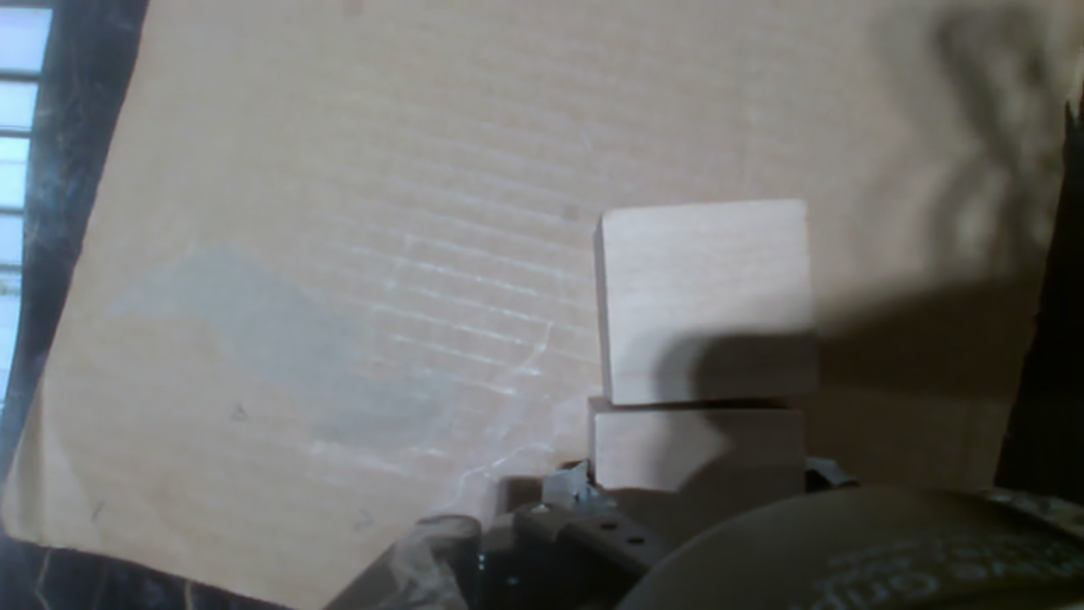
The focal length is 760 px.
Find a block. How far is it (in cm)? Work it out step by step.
Location: (702, 265)
Opposite edges: (600, 308), (811, 296)
Apparent size = √((811 - 600)² + (308 - 296)²) = 211 px
True size ≈ 5.2 cm
Distance from the camera = focal length × true size / apparent size = 760 × 5.2 / 211 = 18.7 cm
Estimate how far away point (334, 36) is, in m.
0.25
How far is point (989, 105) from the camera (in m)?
0.24
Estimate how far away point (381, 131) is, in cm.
24.4
